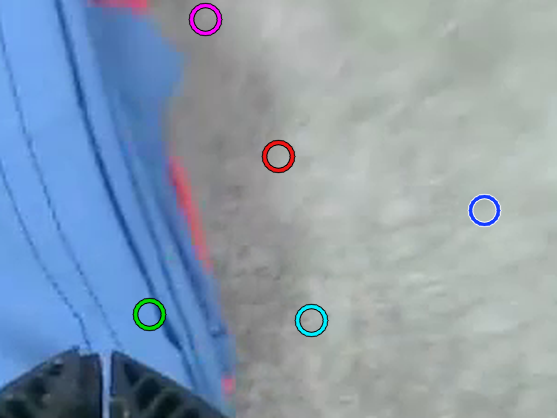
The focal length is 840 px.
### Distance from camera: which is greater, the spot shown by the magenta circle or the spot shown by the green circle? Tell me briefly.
The spot shown by the magenta circle is more distant.

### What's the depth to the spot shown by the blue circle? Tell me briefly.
It's 22.7 cm away.

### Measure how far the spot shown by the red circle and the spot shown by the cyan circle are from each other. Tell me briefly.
About 4.3 cm, straight-line.

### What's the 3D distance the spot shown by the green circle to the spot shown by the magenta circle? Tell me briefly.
I'd say 8.0 cm.

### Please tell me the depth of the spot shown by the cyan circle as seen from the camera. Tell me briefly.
Its depth is about 22.1 cm.

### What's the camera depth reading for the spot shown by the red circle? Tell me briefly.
The depth is 21.4 cm.

